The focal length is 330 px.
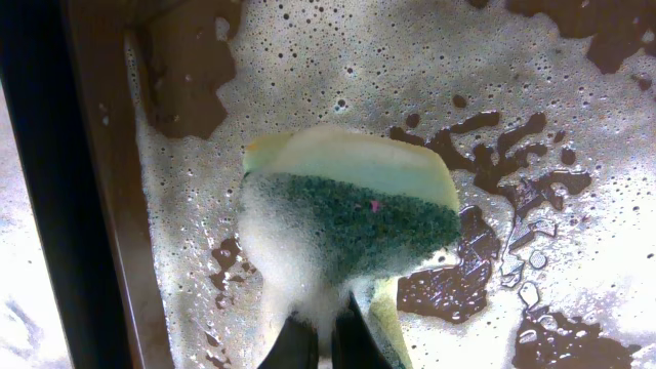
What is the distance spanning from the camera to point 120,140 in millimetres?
133

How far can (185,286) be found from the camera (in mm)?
156

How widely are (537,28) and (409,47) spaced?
44mm

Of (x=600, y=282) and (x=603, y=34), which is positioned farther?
(x=600, y=282)

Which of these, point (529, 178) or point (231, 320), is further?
point (231, 320)

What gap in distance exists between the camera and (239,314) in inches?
6.26

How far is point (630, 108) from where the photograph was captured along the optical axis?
0.121 m

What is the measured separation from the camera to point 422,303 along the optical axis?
15.3 centimetres

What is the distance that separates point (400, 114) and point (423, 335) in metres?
0.106

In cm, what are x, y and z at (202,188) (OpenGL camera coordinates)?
(-5.3, -0.1, -14.0)

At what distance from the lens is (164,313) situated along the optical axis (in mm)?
161

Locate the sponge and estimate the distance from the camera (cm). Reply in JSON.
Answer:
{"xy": [353, 221], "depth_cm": 8.3}

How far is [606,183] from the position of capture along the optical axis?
130 millimetres

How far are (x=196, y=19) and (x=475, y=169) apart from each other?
0.389ft

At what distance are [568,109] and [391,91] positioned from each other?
0.066 meters

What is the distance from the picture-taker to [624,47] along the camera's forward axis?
0.115 m

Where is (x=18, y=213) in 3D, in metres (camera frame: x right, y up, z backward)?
(-0.145, -0.013, -0.154)
